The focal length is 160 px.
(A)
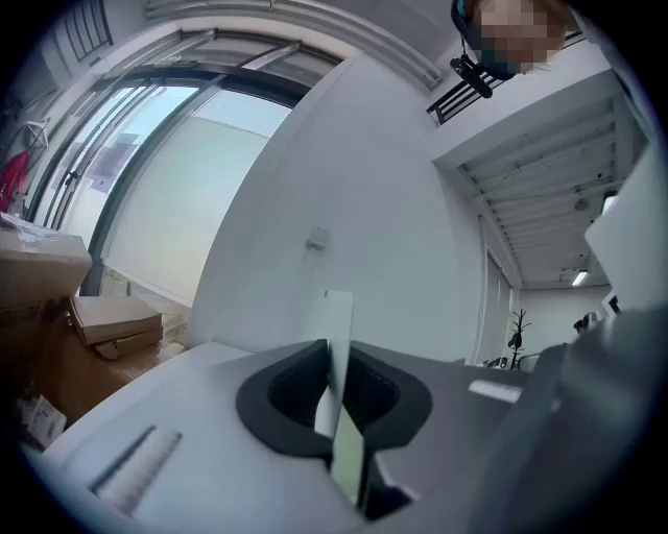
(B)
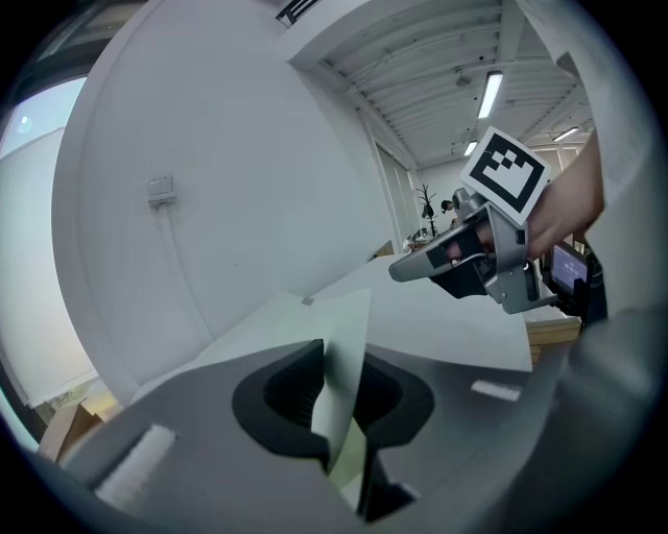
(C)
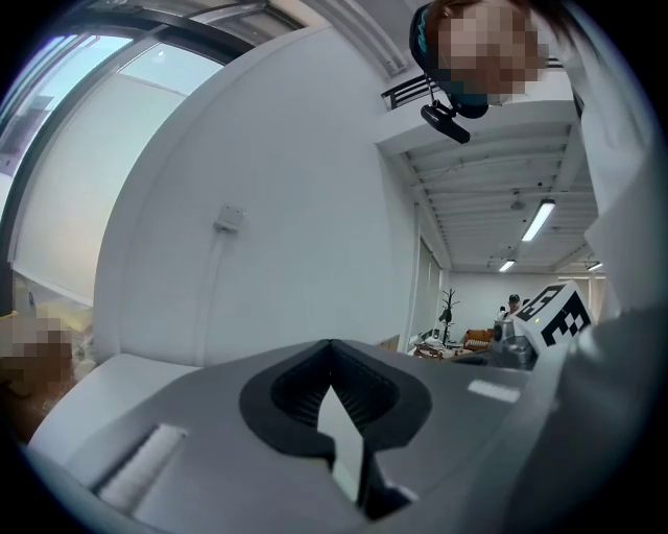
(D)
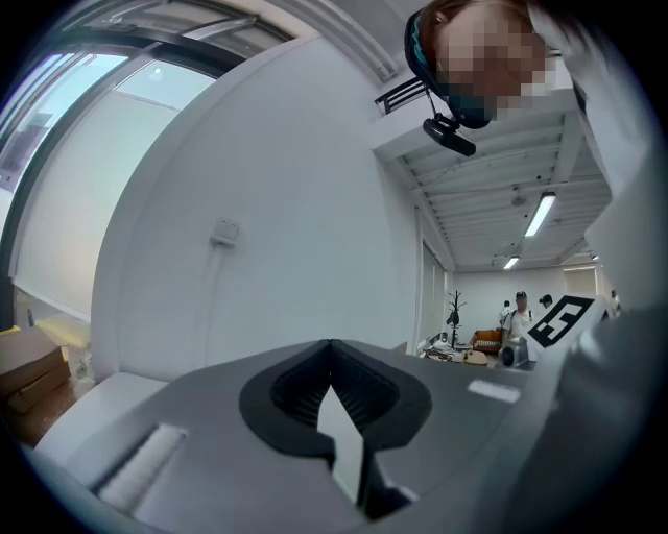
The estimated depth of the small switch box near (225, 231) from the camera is 45 centimeters.
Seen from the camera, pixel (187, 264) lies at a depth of 38 centimeters.
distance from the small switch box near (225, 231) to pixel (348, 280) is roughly 64 centimeters
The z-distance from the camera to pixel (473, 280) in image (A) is 128 centimeters.
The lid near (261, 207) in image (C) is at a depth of 56 centimeters.
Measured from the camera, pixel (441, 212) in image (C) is 251 centimeters away.
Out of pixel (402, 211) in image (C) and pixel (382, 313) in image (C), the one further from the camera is pixel (402, 211) in image (C).
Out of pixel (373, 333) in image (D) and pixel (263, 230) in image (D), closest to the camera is pixel (263, 230) in image (D).
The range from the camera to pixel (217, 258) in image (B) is 44 centimeters.
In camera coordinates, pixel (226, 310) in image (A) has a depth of 48 centimeters.
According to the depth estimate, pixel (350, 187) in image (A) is 76 centimeters from the camera.
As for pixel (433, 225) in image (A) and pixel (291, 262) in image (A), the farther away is pixel (433, 225) in image (A).
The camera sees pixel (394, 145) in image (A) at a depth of 100 centimeters.
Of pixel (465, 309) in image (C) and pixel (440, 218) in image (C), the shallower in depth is pixel (440, 218) in image (C).
